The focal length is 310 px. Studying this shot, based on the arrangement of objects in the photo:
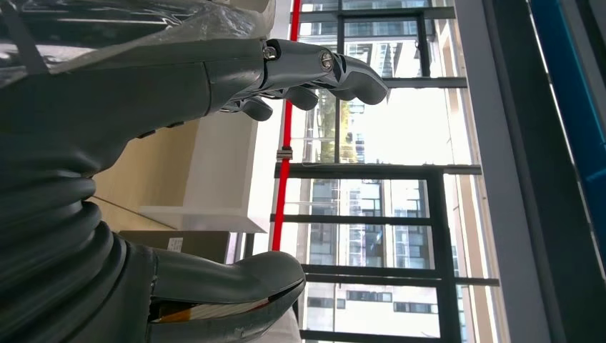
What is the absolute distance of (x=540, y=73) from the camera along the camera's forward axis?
2.52 meters

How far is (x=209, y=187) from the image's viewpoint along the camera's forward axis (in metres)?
0.67

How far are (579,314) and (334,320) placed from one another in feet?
5.46

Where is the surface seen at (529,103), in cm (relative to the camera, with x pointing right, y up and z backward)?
(184.1, 53.8, -248.5)

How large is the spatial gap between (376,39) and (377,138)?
3.962 feet

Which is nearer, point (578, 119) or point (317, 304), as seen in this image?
point (578, 119)

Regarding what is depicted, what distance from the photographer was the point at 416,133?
3.00 meters

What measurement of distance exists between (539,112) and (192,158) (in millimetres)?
2772

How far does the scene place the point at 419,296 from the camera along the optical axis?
246.8cm

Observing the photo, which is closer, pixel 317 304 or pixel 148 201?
pixel 148 201

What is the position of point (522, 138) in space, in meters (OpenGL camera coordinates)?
(1.732, 0.245, -2.416)

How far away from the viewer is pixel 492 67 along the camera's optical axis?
9.222 feet

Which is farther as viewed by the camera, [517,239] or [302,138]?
[302,138]

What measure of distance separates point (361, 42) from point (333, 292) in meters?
2.63

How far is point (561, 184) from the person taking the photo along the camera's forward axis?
87.48 inches

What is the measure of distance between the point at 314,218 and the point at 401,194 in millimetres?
805

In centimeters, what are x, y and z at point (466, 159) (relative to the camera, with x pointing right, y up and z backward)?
(152.1, 9.0, -287.2)

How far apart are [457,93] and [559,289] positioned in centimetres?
187.1

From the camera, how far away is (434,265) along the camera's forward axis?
2496mm

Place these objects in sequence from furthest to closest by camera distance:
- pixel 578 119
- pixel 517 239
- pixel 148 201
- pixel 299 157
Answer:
pixel 299 157 > pixel 517 239 > pixel 578 119 > pixel 148 201

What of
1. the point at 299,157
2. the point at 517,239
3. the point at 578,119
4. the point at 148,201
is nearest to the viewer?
the point at 148,201

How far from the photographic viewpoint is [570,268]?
6.727ft

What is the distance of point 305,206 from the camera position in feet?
9.46
